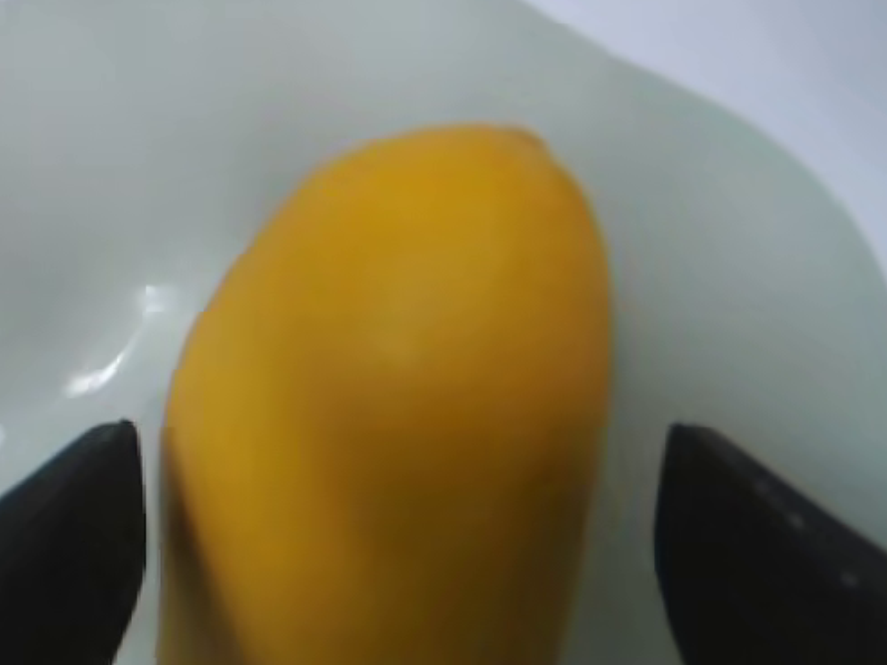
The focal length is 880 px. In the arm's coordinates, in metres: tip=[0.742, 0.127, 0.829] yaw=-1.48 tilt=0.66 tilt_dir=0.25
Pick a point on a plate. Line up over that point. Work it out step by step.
Plate: at (0, 175)
Where the gripper would land: (393, 484)
Offset right in the image ≈ -0.070 m
Offset up in the image ≈ 0.052 m
Image right, in the arm's axes = (cos(yaw), sin(yaw)) = (cos(-1.48), sin(-1.48)) = (0.091, -0.996)
Image up, in the arm's axes = (-sin(yaw), cos(yaw)) = (0.996, 0.091)
Move = offset right × image right + offset up × image up = -0.070 × (0.091, -0.996) + 0.052 × (0.996, 0.091) = (0.045, 0.074) m
New position = tip + move = (0.742, 0.127) + (0.045, 0.074) = (0.787, 0.201) m
Distance to move = √(0.045² + 0.074²) = 0.087 m
Lined up to begin with (within 0.02 m)? 0.087 ≥ 0.02, so no
